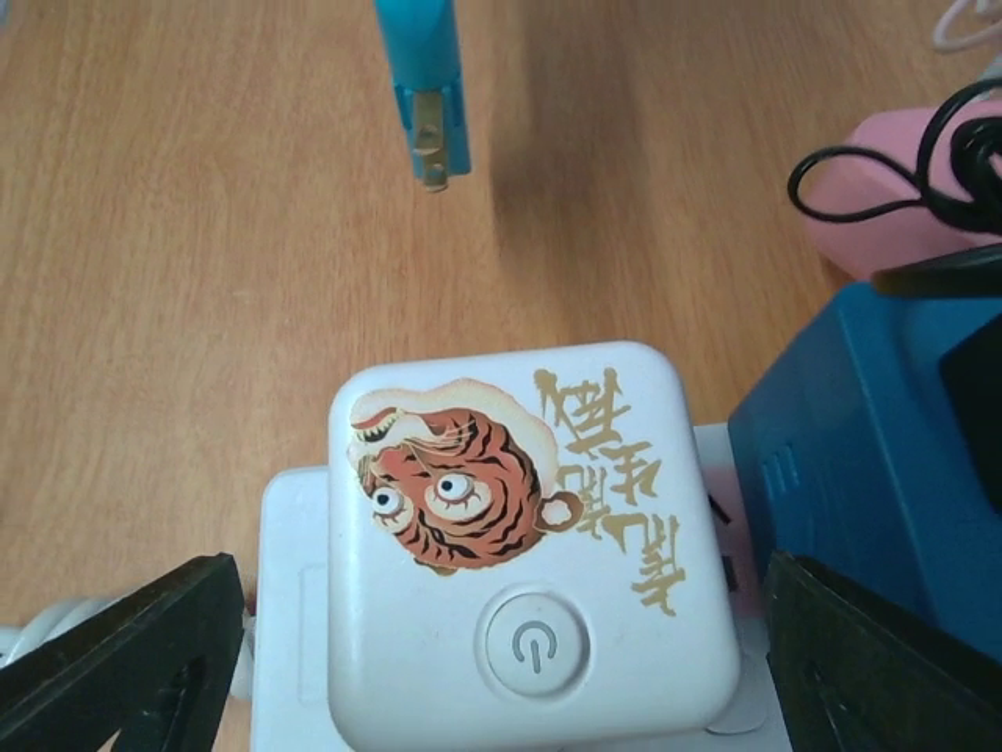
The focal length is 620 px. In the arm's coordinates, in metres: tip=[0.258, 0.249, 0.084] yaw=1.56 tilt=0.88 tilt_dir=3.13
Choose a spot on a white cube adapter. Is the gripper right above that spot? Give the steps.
White cube adapter: at (525, 533)
Going straight down, the gripper lands at: (500, 589)
Gap right in the image ~ 0.004 m
Gap up in the image ~ 0.006 m
Image right, in the arm's axes = (cos(yaw), sin(yaw)) = (cos(1.56), sin(1.56)) = (0.011, 1.000)
Image up, in the arm's axes = (-sin(yaw), cos(yaw)) = (-1.000, 0.011)
Move = gap right * image right + gap up * image up = 0.004 * (0.011, 1.000) + 0.006 * (-1.000, 0.011) = (-0.006, 0.004) m
Goal = tip + move = (0.258, 0.249) + (-0.006, 0.004) = (0.252, 0.253) m
Length of the move = sqrt((-0.006)**2 + 0.004**2) = 0.007 m
Lined up (within 0.02 m)? 0.007 < 0.02, so yes
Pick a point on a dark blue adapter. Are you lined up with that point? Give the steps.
Dark blue adapter: at (846, 470)
Going straight down, the gripper lands at: (500, 589)
Gap right in the image ~ 0.057 m
Gap up in the image ~ 0.018 m
Image right, in the arm's axes = (cos(yaw), sin(yaw)) = (cos(1.56), sin(1.56)) = (0.011, 1.000)
Image up, in the arm's axes = (-sin(yaw), cos(yaw)) = (-1.000, 0.011)
Move = gap right * image right + gap up * image up = 0.057 * (0.011, 1.000) + 0.018 * (-1.000, 0.011) = (-0.017, 0.057) m
Goal = tip + move = (0.258, 0.249) + (-0.017, 0.057) = (0.241, 0.306) m
Length of the move = sqrt((-0.017)**2 + 0.057**2) = 0.059 m
Lined up (within 0.02 m)? 0.059 >= 0.02, so no
